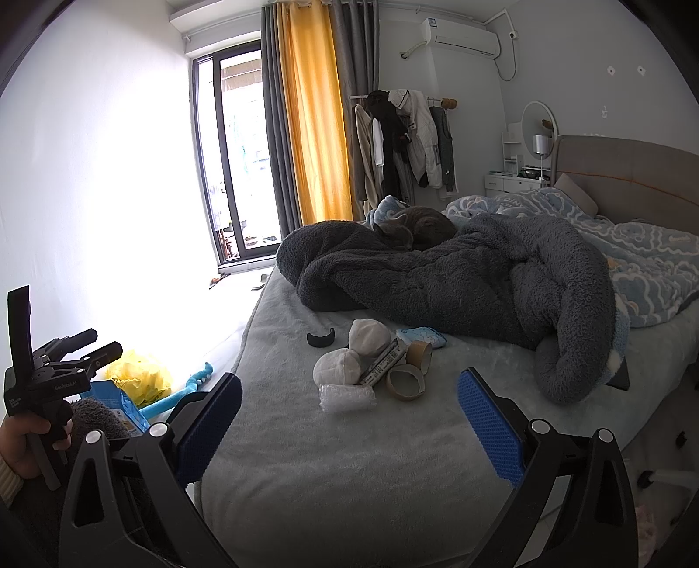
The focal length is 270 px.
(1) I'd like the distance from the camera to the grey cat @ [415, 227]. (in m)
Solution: It's 0.721 m away.
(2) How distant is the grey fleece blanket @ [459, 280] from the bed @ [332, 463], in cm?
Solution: The distance is about 37.0 cm.
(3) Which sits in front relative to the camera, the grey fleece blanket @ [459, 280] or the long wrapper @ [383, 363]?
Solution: The long wrapper sits closer.
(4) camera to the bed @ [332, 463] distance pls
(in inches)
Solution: Looks like 9.5 in.
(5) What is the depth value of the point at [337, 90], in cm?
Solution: Somewhere near 171.1 cm.
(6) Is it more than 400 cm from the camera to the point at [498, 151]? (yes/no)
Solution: no
